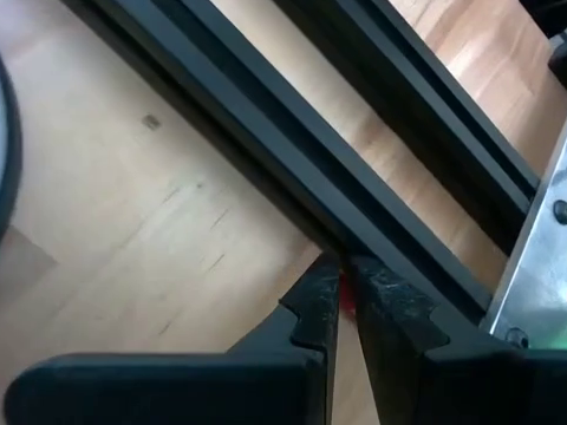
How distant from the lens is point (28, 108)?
9.7cm

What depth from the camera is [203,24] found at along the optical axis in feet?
0.329

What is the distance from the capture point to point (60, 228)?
0.312 ft

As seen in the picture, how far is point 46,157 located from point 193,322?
5.3cm

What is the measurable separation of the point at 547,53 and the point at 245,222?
0.193m

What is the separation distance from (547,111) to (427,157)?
9.7 cm

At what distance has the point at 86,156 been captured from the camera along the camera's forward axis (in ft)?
0.328

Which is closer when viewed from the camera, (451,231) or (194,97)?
(194,97)

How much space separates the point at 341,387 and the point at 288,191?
0.059 meters

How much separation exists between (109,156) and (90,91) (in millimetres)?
18

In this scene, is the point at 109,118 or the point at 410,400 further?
the point at 109,118

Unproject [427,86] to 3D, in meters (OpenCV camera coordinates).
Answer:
(0.048, -0.042, 0.125)

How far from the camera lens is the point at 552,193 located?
131 millimetres

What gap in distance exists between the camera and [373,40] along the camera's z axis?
4.76 inches

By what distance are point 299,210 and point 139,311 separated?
0.163ft

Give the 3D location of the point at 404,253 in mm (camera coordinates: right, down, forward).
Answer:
(35, 12, 108)

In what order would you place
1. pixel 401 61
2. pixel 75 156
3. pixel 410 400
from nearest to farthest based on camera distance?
pixel 410 400
pixel 75 156
pixel 401 61

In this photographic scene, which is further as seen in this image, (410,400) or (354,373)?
(354,373)

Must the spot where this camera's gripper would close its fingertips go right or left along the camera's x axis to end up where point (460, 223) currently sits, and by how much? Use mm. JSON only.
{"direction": "right", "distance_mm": 48}

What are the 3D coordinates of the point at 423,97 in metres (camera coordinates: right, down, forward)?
(0.047, -0.038, 0.124)

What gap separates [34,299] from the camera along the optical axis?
0.297 ft

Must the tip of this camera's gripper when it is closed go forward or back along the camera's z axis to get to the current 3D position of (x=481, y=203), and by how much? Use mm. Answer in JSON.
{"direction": "forward", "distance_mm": 30}

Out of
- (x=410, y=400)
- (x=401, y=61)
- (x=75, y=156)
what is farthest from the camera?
(x=401, y=61)

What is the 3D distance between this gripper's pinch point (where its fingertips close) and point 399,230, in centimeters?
1.8

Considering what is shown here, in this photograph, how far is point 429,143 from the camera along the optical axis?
0.134m

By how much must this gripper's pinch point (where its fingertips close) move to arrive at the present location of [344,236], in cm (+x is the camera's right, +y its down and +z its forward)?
(-0.4, -1.1, -0.4)

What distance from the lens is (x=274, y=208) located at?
0.378 ft
